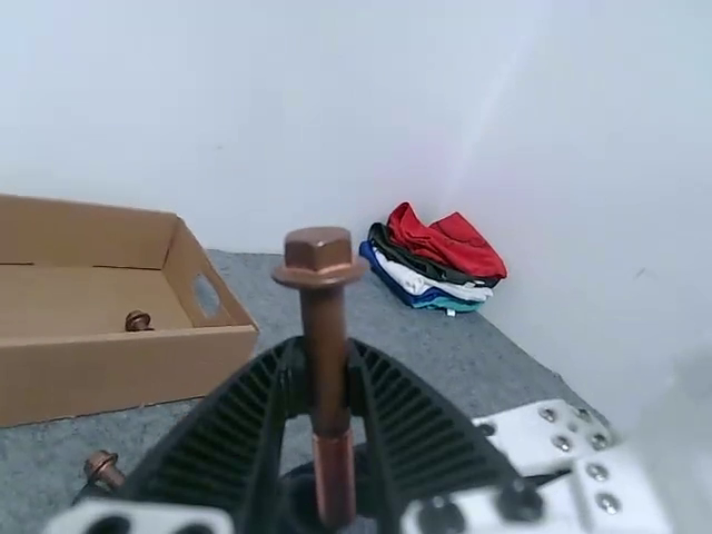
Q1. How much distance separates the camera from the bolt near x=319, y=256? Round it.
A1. approx. 0.11 m

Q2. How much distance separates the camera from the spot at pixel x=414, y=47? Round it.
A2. approx. 0.64 m

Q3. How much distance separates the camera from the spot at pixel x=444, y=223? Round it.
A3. approx. 0.82 m

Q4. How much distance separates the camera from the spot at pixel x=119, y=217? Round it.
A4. approx. 0.47 m

